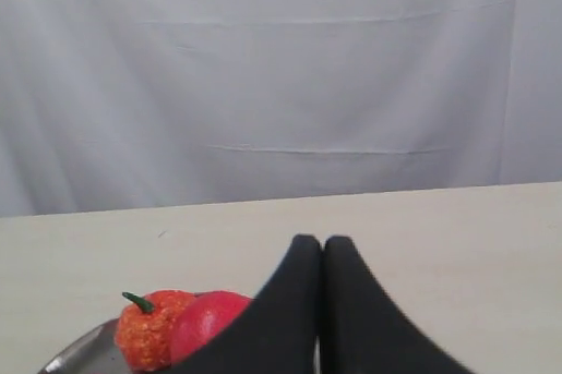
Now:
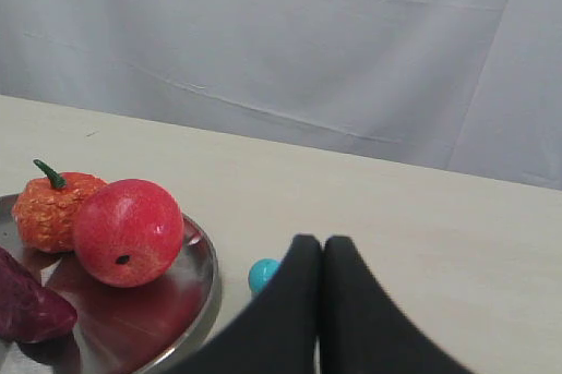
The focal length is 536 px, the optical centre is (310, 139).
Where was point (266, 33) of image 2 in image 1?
[293, 81]
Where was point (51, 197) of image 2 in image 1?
[145, 324]
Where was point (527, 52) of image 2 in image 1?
[550, 34]
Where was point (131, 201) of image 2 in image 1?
[213, 317]
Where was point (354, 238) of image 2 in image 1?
[420, 286]
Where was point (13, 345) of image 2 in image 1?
out of view
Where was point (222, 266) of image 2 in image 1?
hidden
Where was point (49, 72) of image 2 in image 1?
[110, 165]
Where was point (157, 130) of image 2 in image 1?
[218, 213]
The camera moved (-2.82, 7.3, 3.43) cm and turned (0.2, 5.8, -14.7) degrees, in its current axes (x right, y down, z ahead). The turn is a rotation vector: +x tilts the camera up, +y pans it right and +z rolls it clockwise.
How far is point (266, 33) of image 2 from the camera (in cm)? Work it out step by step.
Match in image 1: (293, 81)
Lens distortion: small
Without the rotation = (293, 81) rotated by (-0.2, -5.8, 14.7) degrees = (254, 73)
Shift in y = 73 - 33 = 40 px
Pixels from centre = 73 - 139 = -66 px
Depth = (focal length × move down - pixels from centre × move ahead) / shift = (536 × 7.3 - (-66) × 3.43) / 40 = (3912.8 - (-226.38)) / 40 = 4139.18 / 40 = 103.5 cm
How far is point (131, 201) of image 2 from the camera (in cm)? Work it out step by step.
Match in image 1: (213, 317)
Lens distortion: small
Without the rotation = (213, 317) rotated by (-0.2, -5.8, 14.7) degrees = (112, 286)
Shift in y = 286 - 201 = 85 px
Pixels from centre = 286 - 139 = 147 px
Depth = (focal length × move down - pixels from centre × move ahead) / shift = (536 × 7.3 - 147 × 3.43) / 85 = (3912.8 - 504.21) / 85 = 3408.59 / 85 = 40.1 cm
